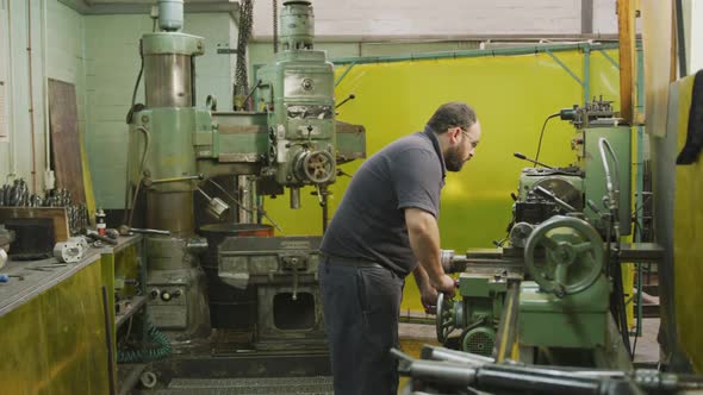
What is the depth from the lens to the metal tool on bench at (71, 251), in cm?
269.5
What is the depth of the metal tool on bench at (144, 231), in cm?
370.1
